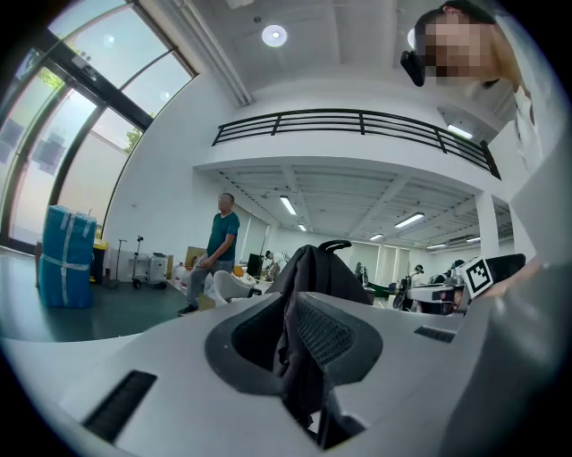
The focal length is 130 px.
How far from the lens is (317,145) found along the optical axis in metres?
1.682

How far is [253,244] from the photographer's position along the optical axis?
5.388 meters

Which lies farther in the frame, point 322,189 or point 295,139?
point 322,189

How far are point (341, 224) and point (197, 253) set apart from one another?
4536 millimetres

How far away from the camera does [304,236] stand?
5.151 m

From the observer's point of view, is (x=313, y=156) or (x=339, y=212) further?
(x=339, y=212)

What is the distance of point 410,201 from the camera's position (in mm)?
2333

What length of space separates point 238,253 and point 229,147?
346.9 centimetres

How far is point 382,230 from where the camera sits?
166.24 inches

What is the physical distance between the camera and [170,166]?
193.0 cm

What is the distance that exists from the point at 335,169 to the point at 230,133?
7.893 feet

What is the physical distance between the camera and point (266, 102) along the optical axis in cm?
266.3

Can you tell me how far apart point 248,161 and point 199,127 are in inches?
66.74

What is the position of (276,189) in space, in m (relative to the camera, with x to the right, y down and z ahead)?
(-0.259, -0.979, 3.437)

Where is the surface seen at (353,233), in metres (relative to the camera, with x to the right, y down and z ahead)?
(2.489, 0.239, 4.703)

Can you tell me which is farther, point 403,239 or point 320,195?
point 403,239

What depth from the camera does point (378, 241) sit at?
15.062ft

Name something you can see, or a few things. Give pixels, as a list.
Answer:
- backpack (315, 267)
